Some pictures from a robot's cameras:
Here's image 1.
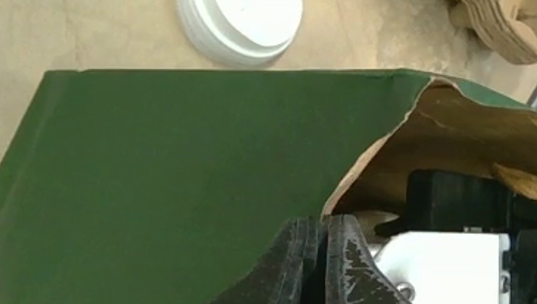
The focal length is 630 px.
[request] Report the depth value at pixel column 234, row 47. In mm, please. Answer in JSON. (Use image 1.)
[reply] {"estimate_mm": 421}
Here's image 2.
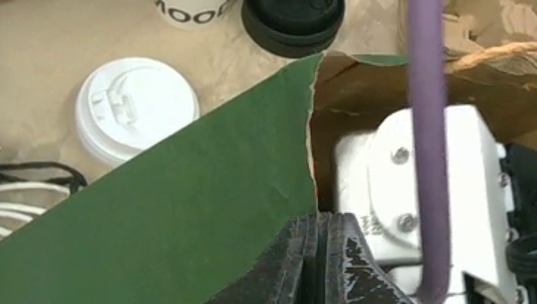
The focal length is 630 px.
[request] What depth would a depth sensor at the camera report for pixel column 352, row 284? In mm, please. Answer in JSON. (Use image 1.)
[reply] {"estimate_mm": 98}
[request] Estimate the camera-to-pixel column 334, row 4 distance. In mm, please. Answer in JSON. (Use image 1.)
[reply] {"estimate_mm": 494}
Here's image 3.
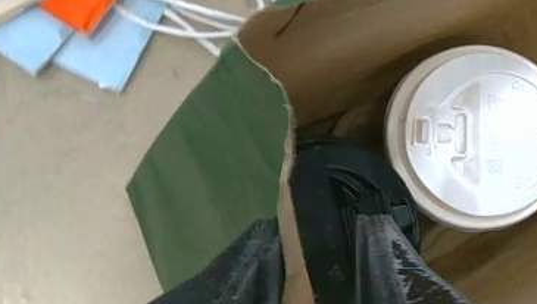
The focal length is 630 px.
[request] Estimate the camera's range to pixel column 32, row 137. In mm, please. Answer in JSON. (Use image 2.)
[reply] {"estimate_mm": 494}
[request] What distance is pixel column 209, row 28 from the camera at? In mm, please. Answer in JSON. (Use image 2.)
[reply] {"estimate_mm": 558}
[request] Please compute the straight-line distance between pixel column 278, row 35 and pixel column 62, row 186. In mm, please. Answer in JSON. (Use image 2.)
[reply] {"estimate_mm": 206}
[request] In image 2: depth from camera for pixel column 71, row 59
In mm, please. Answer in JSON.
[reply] {"estimate_mm": 525}
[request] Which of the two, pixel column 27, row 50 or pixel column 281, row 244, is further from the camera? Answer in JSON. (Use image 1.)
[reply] {"estimate": "pixel column 27, row 50"}
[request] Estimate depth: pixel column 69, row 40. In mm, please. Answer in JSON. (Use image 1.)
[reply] {"estimate_mm": 391}
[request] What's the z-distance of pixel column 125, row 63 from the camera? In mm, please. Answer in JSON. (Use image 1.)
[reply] {"estimate_mm": 407}
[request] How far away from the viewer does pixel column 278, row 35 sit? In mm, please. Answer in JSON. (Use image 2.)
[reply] {"estimate_mm": 537}
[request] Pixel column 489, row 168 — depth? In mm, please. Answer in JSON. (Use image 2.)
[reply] {"estimate_mm": 176}
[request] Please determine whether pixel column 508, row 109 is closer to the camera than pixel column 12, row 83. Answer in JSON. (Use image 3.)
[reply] {"estimate": true}
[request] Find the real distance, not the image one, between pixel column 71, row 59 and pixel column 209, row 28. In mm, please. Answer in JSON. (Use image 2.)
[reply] {"estimate_mm": 115}
